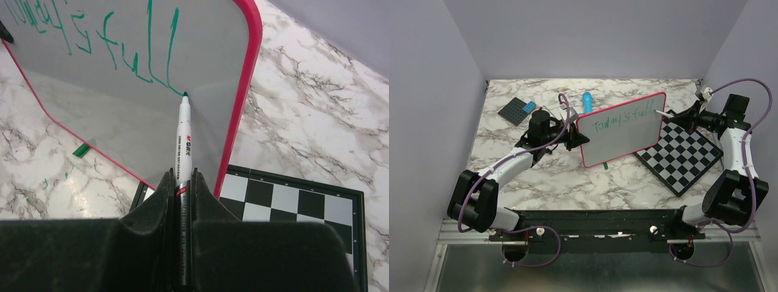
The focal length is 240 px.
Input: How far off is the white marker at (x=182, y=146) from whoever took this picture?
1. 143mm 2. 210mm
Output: 1.
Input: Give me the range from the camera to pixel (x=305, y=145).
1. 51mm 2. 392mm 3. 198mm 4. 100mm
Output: 2.
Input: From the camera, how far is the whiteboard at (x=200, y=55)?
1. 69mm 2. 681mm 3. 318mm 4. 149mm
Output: 4.
